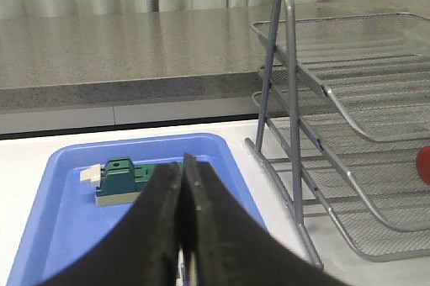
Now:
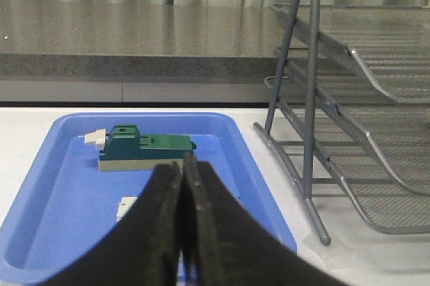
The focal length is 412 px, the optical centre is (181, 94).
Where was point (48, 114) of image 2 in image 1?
[43, 147]
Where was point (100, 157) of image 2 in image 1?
[97, 193]
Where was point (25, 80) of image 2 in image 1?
[17, 113]
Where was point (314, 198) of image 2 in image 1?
[306, 220]
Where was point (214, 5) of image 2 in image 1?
[199, 8]
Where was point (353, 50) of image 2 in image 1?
[329, 90]
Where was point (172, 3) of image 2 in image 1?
[158, 10]
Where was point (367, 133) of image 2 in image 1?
[348, 172]
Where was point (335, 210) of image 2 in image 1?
[327, 230]
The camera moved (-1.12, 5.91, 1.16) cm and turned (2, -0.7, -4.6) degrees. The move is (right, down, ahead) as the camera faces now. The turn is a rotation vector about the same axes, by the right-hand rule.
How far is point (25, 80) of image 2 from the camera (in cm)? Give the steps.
Same point in image 1: (17, 113)
Lens distortion: small
Without the rotation = (17, 113) rotated by (-2, 0.7, 4.6) degrees = (21, 114)
Parallax in y = 114 - 80 = 34 px
Pixels from centre = 114 - 94 = 20 px
Depth = (focal length * move down - pixels from centre * move ahead) / parallax = (412 * 5.91 - 20 * 1.16) / 34 = (2434.92 - 23.2) / 34 = 2411.72 / 34 = 70.9 cm
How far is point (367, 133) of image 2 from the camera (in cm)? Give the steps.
Same point in image 1: (348, 172)
Lens distortion: small
Without the rotation = (348, 172) rotated by (-2, 0.7, 4.6) degrees = (348, 201)
Parallax in y = 201 - 133 = 68 px
Pixels from centre = 201 - 94 = 107 px
Depth = (focal length * move down - pixels from centre * move ahead) / parallax = (412 * 5.91 - 107 * 1.16) / 68 = (2434.92 - 124.12) / 68 = 2310.8 / 68 = 34.0 cm
